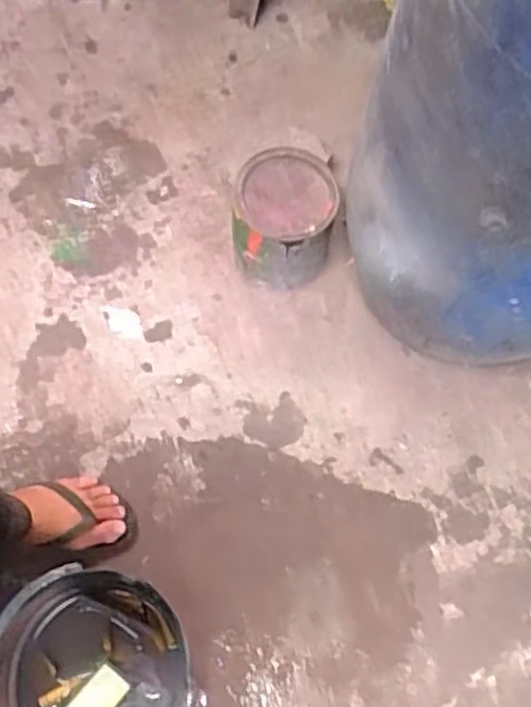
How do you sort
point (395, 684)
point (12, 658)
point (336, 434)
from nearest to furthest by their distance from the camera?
1. point (12, 658)
2. point (395, 684)
3. point (336, 434)

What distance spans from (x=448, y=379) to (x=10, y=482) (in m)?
0.75

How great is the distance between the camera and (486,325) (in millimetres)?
1069

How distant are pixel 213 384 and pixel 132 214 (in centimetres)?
35.7

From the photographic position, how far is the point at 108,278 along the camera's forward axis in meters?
1.33

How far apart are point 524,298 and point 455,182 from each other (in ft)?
0.62

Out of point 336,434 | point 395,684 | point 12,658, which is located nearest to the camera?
point 12,658

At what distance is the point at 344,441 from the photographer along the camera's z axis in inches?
49.73

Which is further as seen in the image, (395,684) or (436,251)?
(395,684)

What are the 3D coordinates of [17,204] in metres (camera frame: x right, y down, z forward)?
(-0.455, -0.271, 1.417)

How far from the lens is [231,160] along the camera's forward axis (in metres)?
1.39

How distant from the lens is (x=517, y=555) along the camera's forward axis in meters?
1.22

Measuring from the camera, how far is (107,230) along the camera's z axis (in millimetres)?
1389

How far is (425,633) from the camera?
1.16 m

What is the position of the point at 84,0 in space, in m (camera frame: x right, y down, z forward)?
(-0.352, -0.684, 1.542)

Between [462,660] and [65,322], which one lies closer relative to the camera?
[462,660]

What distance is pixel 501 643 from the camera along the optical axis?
1170 mm

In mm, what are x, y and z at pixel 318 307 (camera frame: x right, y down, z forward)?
(93, -79, 1349)

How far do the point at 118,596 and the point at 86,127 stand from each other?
2.844ft

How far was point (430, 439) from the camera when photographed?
4.198 feet

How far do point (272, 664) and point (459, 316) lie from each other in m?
0.59

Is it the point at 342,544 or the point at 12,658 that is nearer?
the point at 12,658

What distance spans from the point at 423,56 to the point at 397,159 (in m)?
0.16
